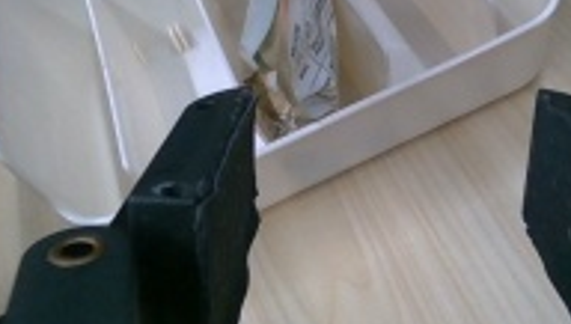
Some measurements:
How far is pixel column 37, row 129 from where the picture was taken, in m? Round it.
0.27 m
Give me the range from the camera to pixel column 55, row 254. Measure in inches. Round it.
3 in
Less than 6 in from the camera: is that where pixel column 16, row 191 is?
No
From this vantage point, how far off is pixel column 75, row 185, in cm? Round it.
28 cm
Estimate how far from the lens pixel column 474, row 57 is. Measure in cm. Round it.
25 cm
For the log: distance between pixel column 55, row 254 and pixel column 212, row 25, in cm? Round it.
24 cm
